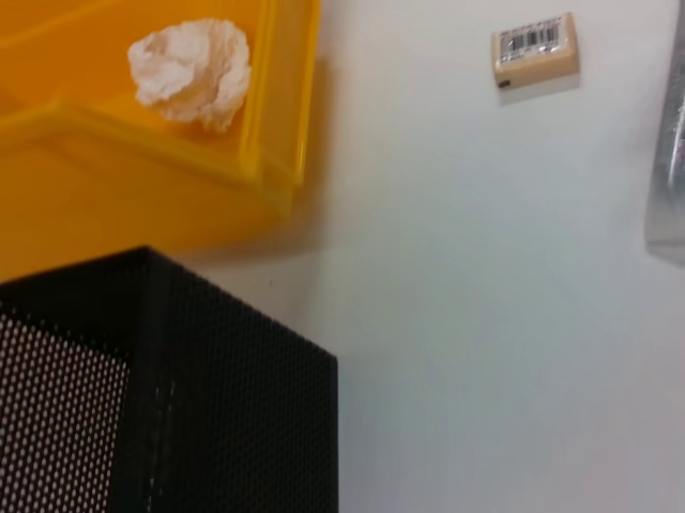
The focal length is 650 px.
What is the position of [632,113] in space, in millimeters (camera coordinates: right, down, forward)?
(109, -54, 243)

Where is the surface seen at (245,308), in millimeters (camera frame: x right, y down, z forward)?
(-28, 16, 204)

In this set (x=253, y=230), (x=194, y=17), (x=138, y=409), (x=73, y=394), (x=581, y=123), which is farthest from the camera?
(x=194, y=17)

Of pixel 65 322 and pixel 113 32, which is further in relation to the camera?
pixel 113 32

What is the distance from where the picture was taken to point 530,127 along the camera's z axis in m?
0.26

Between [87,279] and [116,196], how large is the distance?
0.08 meters

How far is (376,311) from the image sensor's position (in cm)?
25.9

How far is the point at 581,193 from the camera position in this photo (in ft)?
0.79

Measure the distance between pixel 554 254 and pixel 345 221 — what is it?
90 millimetres

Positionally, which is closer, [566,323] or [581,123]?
[566,323]

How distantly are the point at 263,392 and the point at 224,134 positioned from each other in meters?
0.17

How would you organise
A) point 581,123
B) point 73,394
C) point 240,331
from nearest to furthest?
point 240,331 → point 73,394 → point 581,123

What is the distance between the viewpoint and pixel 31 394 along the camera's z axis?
21.0 cm

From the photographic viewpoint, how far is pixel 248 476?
0.19 metres

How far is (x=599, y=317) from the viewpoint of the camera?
0.22m

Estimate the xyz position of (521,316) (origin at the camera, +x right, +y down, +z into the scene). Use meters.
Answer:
(0.066, 0.021, 0.231)

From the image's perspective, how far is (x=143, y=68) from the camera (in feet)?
1.00

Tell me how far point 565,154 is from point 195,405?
16.5 cm

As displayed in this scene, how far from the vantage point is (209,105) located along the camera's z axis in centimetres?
32.1

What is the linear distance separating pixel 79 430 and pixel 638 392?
18.3 centimetres

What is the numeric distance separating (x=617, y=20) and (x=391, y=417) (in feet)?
0.59

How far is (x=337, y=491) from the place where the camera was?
0.23m

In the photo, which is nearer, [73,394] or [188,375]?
[188,375]
